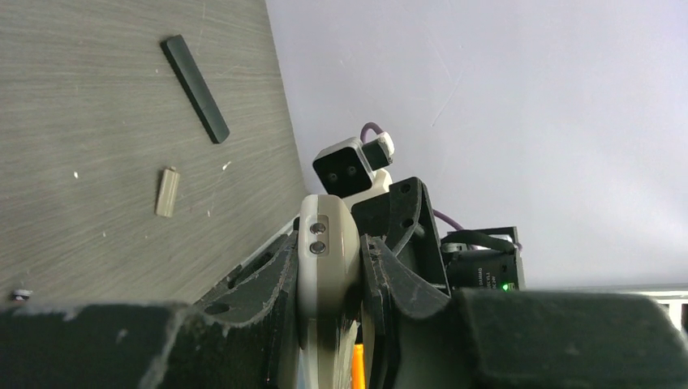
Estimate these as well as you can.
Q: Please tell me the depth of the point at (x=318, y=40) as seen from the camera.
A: ~76.4 centimetres
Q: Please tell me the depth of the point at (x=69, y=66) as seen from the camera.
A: ~32.6 centimetres
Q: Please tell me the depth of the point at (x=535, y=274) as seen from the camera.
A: ~80.9 centimetres
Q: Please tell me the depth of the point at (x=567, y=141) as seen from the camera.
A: ~71.5 centimetres
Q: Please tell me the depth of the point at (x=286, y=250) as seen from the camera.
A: ~11.5 centimetres
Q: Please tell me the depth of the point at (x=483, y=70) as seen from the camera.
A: ~71.2 centimetres
